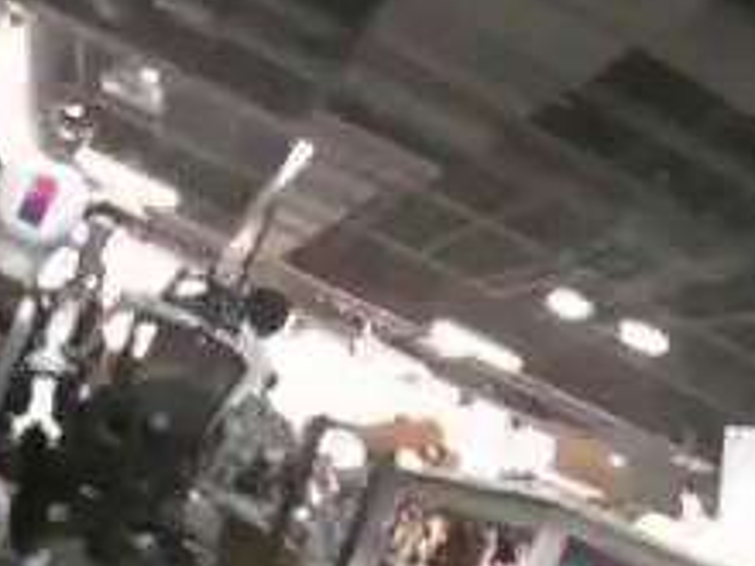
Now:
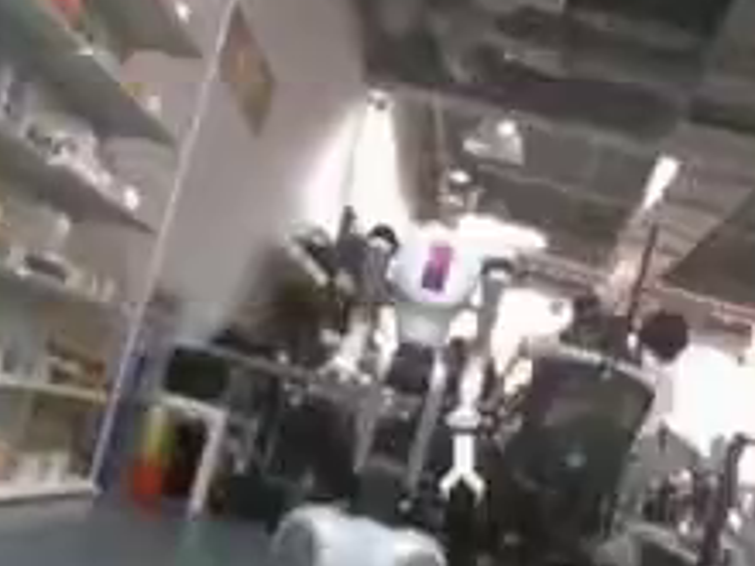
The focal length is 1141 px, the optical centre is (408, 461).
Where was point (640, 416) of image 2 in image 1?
[230, 386]
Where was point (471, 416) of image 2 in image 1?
[55, 360]
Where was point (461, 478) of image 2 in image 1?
[36, 422]
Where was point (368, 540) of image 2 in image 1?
out of view
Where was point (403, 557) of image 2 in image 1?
out of view
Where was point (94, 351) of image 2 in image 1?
out of view
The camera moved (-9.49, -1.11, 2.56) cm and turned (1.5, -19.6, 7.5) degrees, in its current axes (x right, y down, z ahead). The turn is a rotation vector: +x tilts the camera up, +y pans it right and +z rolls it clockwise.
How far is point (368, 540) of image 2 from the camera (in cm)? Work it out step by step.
In image 1: out of view, so can't triangulate
Depth ≈ 422.5 cm
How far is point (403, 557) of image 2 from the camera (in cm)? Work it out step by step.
In image 1: out of view, so can't triangulate
Depth ≈ 421.6 cm
